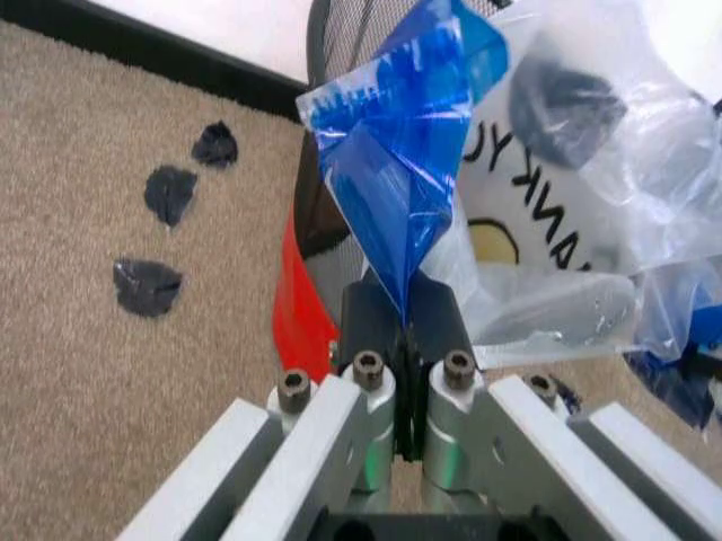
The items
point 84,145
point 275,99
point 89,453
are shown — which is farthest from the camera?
point 275,99

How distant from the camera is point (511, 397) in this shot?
0.250 ft

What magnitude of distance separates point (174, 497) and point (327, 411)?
2.9 cm

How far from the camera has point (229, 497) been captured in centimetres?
6.6

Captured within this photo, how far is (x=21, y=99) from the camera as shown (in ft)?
1.280

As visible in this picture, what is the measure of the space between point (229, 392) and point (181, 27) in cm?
32.9

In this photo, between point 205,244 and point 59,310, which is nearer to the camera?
point 59,310

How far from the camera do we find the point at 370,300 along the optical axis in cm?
11.7

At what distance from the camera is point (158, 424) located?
1.066 ft

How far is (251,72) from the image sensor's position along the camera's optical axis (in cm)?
47.6

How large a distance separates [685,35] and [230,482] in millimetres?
655

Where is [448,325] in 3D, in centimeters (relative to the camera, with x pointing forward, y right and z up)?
(10.6, 2.6, -1.1)

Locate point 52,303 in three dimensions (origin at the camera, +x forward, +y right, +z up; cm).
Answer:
(32.9, -28.0, -2.1)

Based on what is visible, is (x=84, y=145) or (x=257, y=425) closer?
(x=257, y=425)

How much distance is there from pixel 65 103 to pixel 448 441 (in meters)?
0.505

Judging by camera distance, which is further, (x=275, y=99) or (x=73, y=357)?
(x=275, y=99)

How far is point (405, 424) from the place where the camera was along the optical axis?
0.338 feet

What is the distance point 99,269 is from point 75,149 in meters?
0.117

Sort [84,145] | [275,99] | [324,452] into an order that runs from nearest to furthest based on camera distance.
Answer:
1. [324,452]
2. [84,145]
3. [275,99]

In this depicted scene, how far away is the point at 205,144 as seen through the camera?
1.496 ft

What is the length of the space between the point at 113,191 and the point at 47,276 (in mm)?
91

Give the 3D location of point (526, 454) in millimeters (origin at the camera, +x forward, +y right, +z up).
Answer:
(69, 32, -26)

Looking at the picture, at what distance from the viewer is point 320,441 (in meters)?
0.069
